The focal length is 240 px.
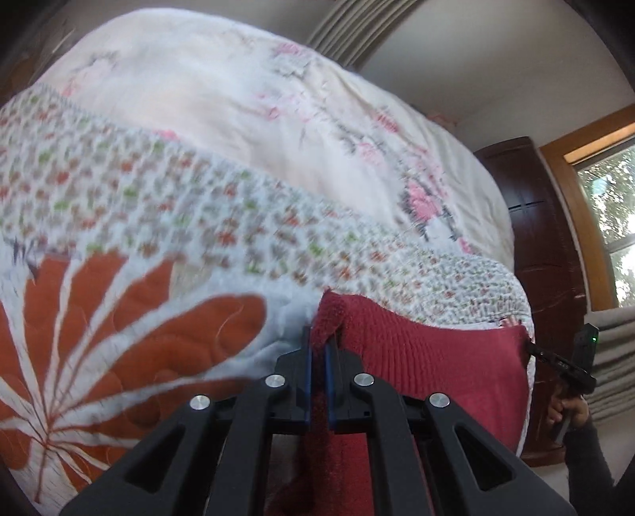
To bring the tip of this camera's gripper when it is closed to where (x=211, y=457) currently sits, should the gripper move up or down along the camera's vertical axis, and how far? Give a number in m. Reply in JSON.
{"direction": "down", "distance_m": 0.021}

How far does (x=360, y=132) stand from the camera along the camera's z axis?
0.654 m

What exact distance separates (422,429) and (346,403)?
0.028 metres

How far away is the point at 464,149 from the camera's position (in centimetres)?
89.5

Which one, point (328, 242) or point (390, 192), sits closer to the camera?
point (328, 242)

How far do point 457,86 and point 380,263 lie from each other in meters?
1.713

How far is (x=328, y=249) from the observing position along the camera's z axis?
0.682ft

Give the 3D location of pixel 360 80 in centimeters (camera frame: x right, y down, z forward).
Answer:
(17.4, -73.2, 73.8)

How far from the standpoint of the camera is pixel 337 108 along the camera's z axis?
2.073 ft

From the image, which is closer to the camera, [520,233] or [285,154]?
[285,154]

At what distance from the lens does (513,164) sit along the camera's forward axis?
38.46 inches

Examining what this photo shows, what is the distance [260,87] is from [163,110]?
0.884ft

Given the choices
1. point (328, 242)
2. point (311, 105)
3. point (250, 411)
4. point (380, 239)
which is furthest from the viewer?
point (311, 105)

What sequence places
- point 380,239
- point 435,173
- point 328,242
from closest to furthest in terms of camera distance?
point 328,242
point 380,239
point 435,173

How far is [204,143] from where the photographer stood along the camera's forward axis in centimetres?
39.4

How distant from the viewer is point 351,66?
3.503ft

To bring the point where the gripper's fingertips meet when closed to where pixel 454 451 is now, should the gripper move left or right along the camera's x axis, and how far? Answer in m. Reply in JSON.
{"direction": "right", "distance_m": 0.036}

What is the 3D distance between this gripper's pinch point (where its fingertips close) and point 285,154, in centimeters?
45.6

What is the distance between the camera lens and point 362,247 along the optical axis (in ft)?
0.798

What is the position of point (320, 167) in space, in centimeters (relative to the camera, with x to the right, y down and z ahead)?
(1.0, -23.2, 53.1)

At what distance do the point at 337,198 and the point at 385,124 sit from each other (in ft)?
1.459

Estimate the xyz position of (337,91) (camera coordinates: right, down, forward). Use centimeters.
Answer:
(7.0, -58.3, 65.5)

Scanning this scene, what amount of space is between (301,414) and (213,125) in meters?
0.533

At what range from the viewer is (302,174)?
494 mm

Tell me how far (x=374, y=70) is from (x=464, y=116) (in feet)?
2.609

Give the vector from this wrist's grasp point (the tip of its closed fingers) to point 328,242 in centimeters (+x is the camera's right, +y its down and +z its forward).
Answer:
(1.1, -5.6, 8.1)

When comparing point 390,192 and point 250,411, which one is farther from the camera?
point 390,192
